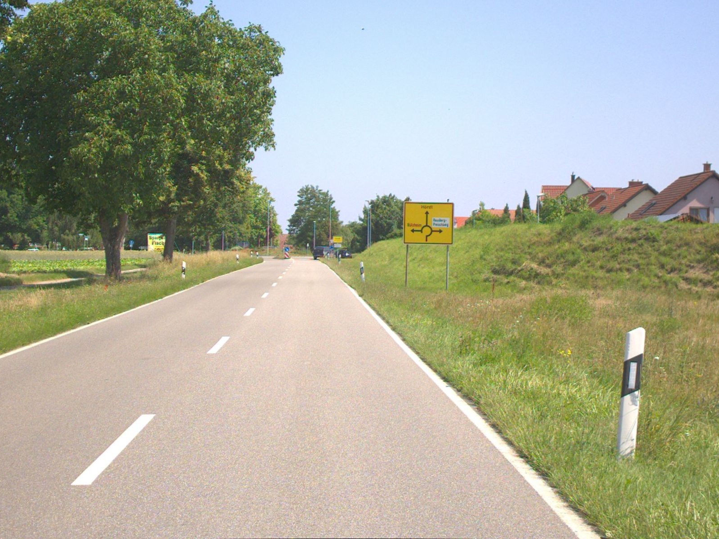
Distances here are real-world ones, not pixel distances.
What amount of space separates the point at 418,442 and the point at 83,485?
3409 millimetres

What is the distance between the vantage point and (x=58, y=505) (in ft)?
29.1

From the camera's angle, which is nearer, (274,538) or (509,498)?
(274,538)

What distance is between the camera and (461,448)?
11741 millimetres

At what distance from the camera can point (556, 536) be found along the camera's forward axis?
8216 mm

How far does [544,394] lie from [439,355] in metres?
6.94

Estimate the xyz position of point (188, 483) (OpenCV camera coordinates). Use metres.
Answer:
(-1.09, 1.35, 9.80)

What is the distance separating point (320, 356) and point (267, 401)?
6016mm

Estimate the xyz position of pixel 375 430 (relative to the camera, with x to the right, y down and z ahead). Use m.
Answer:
(0.13, 1.33, 12.85)

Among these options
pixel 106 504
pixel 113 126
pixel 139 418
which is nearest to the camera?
pixel 106 504

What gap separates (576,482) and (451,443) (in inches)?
101

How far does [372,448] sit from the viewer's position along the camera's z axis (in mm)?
11703

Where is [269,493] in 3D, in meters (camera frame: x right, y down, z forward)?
(-0.55, 1.37, 9.45)

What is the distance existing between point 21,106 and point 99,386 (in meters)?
42.7

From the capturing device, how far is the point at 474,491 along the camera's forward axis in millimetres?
9738

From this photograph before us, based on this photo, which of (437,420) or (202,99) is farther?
(202,99)

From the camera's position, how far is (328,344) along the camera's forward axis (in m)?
24.0

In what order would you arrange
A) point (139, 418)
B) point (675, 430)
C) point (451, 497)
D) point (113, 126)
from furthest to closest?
1. point (113, 126)
2. point (139, 418)
3. point (675, 430)
4. point (451, 497)

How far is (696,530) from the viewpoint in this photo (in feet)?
24.5

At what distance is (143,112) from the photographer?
55703 mm

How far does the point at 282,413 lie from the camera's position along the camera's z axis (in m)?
14.0

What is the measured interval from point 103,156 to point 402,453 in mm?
42521

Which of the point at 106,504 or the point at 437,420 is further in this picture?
the point at 437,420
